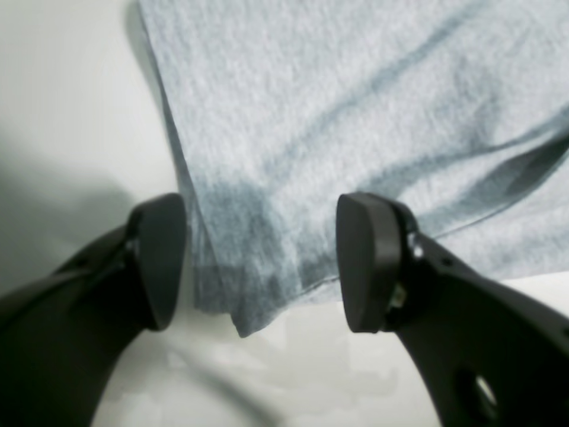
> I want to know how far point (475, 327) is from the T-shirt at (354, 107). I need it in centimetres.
Around 11.3 cm.
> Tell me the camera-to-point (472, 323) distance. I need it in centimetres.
Somewhere near 6.7 cm.
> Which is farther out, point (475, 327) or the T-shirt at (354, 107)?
The more distant is the T-shirt at (354, 107).
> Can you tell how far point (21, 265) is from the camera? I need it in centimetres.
Looks like 18.3 cm.
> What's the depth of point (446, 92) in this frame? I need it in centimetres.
I'd estimate 14.6 cm.
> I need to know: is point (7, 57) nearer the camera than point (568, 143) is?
nope
